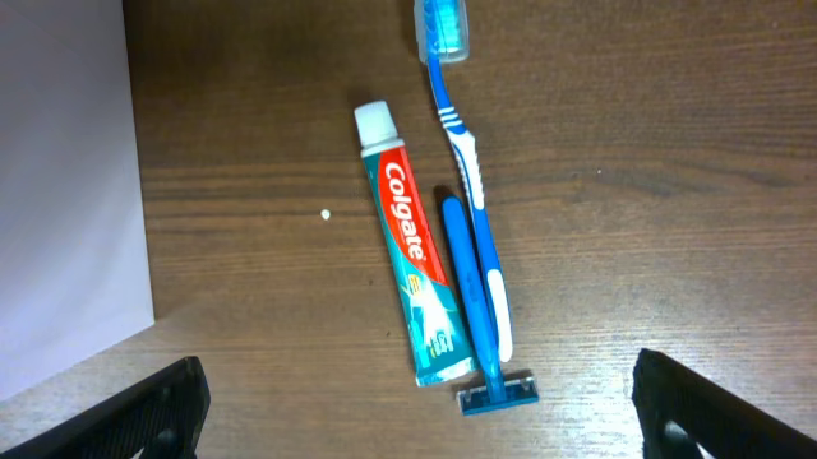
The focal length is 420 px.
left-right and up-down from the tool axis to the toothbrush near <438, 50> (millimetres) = 15 to the right, then 67 up
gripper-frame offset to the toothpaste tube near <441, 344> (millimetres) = 18 to the right, then 70 down, then 94 forward
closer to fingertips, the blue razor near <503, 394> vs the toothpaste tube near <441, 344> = toothpaste tube
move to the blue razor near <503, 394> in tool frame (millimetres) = 51 to the right, then 97 down, then 88 forward
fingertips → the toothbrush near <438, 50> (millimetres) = 154
